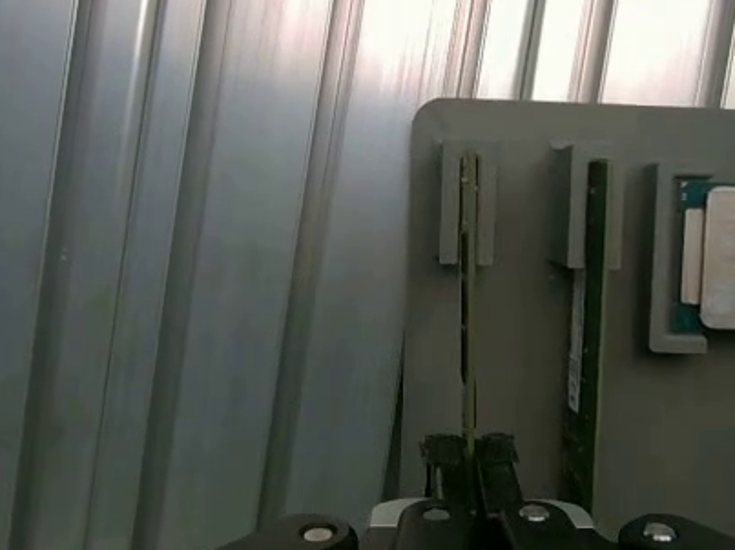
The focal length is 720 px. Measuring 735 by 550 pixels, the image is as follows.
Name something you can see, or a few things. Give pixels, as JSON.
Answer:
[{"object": "ram", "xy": [469, 279]}]

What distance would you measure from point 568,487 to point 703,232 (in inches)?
3.46

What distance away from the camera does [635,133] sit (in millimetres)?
215

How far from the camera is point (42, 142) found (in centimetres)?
23.7

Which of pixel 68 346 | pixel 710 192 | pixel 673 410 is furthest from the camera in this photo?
pixel 68 346

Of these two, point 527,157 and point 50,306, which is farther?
point 50,306

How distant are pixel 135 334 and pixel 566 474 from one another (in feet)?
0.473

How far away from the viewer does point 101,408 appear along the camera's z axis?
24.5 centimetres

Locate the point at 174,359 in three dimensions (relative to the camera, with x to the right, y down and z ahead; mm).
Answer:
(-62, 27, 241)

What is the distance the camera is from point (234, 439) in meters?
0.242

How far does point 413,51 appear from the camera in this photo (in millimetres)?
225

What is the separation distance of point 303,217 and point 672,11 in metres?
0.136

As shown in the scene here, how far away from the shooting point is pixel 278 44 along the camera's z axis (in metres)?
0.229

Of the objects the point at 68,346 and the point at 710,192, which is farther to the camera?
the point at 68,346

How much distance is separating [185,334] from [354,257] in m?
0.061

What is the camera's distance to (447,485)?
131 mm

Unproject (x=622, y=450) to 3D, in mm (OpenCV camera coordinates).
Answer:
(81, 56, 225)

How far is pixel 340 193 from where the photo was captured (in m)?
0.231
